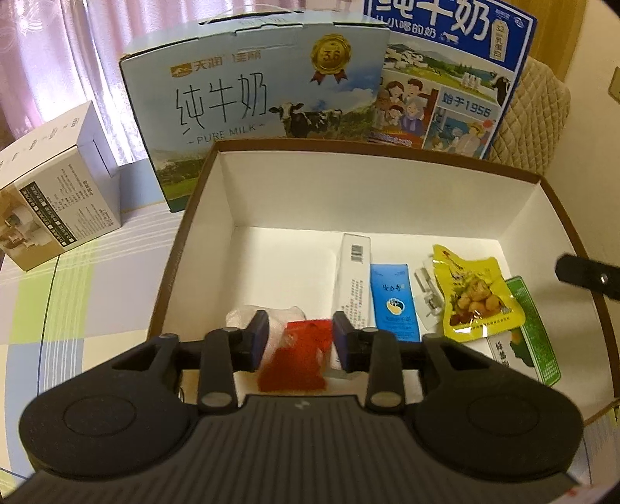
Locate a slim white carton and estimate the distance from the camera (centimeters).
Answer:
(355, 271), 24.5 centimeters

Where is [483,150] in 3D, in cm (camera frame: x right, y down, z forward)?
(27.9, -14.8, 36.2)

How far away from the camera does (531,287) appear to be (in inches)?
9.78

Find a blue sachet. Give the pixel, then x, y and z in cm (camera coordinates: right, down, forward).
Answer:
(393,299), at (8.8, 5.0, 26.4)

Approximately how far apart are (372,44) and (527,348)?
1.102ft

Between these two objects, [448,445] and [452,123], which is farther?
[452,123]

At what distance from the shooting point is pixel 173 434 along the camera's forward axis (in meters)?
0.045

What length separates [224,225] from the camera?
270mm

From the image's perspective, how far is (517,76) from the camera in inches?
9.94

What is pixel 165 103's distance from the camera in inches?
8.72

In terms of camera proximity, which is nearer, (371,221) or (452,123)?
(371,221)

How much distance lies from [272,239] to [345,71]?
0.201 metres

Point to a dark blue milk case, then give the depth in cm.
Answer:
[450,78], 29.9 cm

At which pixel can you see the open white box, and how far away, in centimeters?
[349, 186], 26.5 centimeters

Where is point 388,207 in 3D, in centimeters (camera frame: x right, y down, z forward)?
(8.8, -4.0, 28.5)

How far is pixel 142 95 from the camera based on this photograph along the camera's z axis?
0.205 metres

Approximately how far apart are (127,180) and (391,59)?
41.0 centimetres

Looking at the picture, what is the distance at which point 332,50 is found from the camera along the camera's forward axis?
0.794ft

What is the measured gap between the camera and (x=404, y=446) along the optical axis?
1.74 inches

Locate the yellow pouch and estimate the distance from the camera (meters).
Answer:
(477, 295), 0.220 meters

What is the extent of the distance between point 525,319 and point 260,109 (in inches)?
12.73

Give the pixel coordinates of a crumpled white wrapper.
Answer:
(248, 316)

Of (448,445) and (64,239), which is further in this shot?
(64,239)
